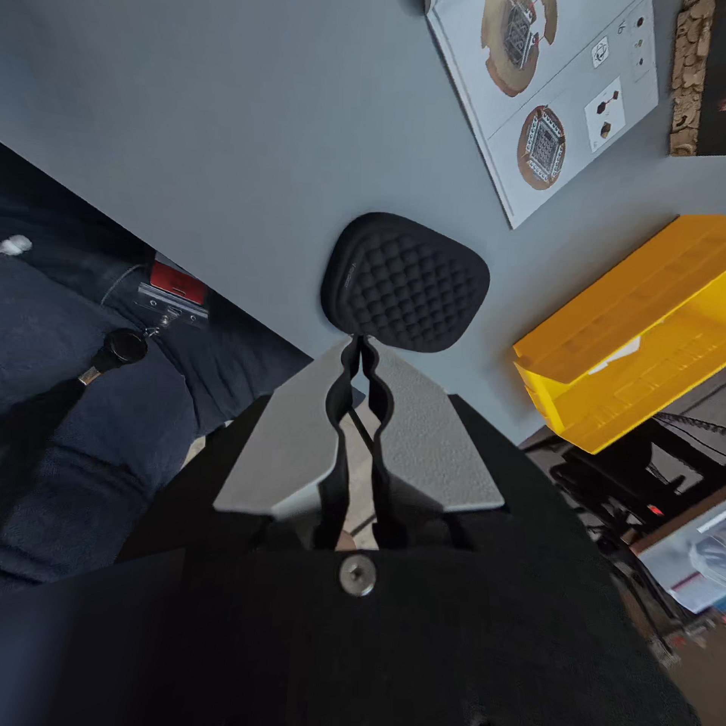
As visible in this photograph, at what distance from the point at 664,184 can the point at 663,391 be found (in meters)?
0.285

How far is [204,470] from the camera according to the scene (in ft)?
0.238

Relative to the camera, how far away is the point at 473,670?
41mm

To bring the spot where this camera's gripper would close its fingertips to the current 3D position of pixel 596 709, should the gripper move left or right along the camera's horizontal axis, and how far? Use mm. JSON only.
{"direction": "right", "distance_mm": 30}

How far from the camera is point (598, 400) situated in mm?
496

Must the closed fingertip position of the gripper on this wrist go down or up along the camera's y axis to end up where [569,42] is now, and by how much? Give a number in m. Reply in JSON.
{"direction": "up", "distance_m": 0.255}

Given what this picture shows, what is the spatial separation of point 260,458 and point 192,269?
247mm

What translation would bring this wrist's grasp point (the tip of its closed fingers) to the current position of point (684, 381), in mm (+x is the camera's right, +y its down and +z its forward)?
(473, 41, 294)

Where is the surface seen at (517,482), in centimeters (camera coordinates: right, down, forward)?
(3.5, 2.7, 6.9)

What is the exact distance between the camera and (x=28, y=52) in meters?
0.178

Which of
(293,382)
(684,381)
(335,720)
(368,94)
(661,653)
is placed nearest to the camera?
(335,720)

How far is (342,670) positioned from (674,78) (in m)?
0.505

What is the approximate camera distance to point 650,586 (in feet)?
4.938

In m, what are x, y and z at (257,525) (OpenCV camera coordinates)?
(-0.021, 0.033, 0.062)

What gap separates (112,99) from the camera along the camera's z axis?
198 mm

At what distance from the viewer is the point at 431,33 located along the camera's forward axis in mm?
228

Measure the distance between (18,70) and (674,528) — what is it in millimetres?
1777

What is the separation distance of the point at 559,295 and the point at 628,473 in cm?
162.8

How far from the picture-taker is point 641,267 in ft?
1.251

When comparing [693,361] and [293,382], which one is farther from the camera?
[693,361]

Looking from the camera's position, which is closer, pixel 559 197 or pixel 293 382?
pixel 293 382

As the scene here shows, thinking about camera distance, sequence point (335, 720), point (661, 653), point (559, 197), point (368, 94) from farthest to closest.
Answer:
point (661, 653) → point (559, 197) → point (368, 94) → point (335, 720)

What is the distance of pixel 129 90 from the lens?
0.198 metres

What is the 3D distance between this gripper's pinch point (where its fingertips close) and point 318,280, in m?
0.169

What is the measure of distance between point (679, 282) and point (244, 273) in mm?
468

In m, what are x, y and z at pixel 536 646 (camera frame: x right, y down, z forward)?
(0.024, 0.040, 0.043)

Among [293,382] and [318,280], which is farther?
[318,280]
